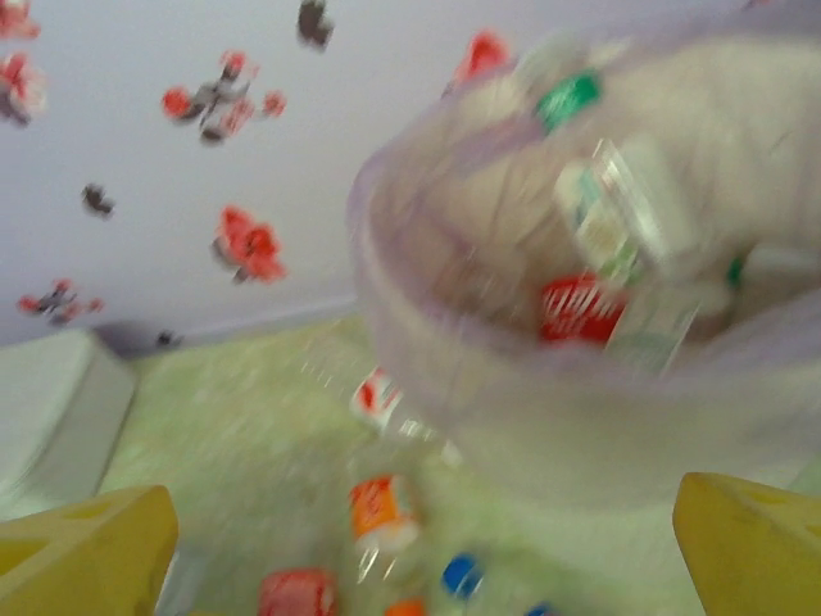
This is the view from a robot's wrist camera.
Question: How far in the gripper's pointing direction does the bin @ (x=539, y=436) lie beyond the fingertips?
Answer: For the fingertips to be even with the bin @ (x=539, y=436), the arm must advance 72 mm.

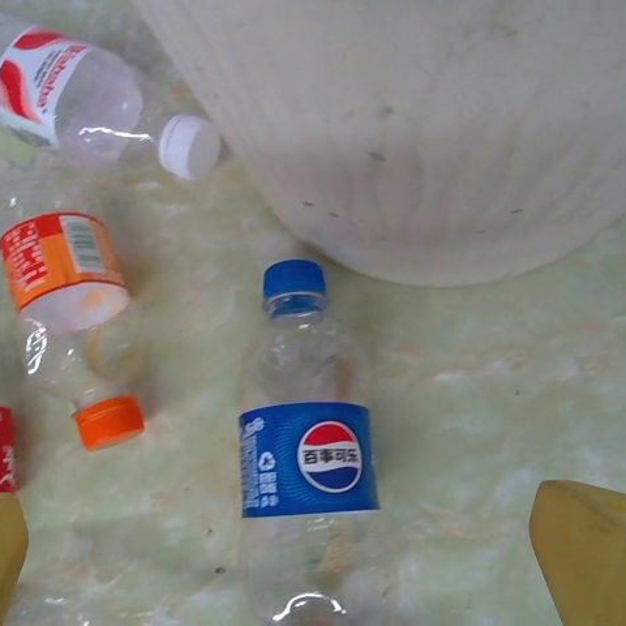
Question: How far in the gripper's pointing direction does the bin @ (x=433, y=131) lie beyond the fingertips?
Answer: For the fingertips to be even with the bin @ (x=433, y=131), the arm must advance 52 mm.

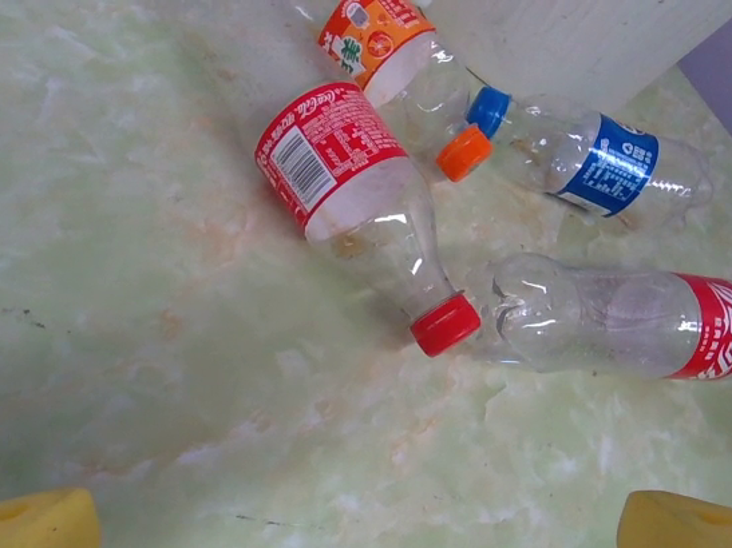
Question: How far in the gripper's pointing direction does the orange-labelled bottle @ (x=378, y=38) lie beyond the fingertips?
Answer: For the fingertips to be even with the orange-labelled bottle @ (x=378, y=38), the arm must advance 250 mm.

